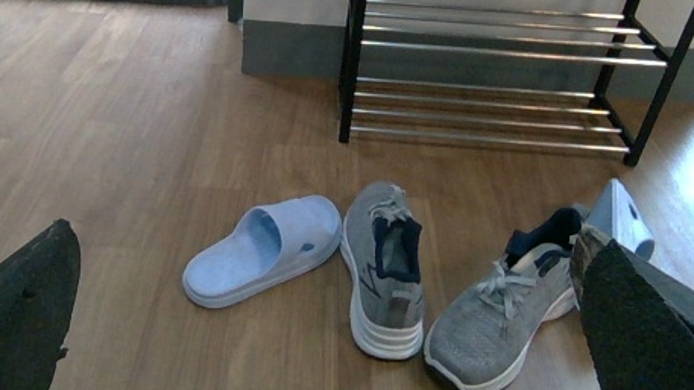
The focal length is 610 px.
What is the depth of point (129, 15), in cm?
143.3
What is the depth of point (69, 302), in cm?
9.6
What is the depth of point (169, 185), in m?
0.896
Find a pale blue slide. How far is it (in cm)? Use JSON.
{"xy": [281, 242], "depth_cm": 72.0}
